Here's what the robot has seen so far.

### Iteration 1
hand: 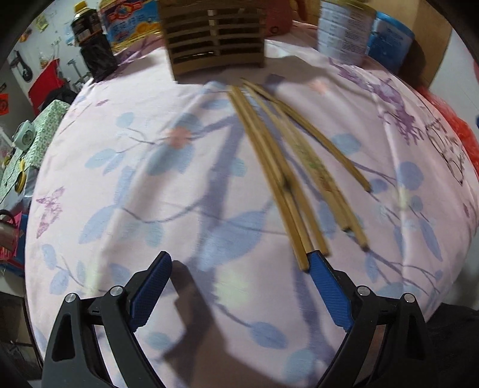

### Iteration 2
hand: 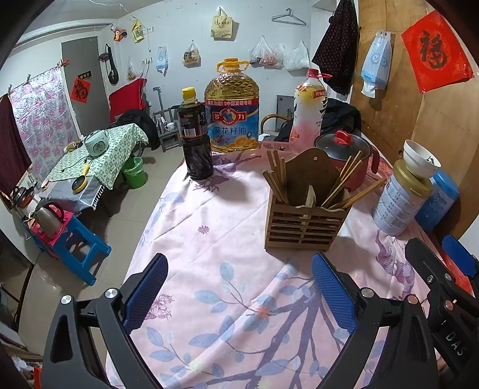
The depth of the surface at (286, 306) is 28.8 centimeters.
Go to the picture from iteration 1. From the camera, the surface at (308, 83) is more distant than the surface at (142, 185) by 6.6 centimeters.
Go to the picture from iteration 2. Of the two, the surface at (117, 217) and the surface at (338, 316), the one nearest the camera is the surface at (338, 316).
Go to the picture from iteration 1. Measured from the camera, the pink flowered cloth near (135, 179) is 14.4 centimeters away.
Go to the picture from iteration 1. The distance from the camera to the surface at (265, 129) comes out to 16.4 centimeters.
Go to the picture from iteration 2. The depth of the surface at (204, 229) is 41.4 centimeters.
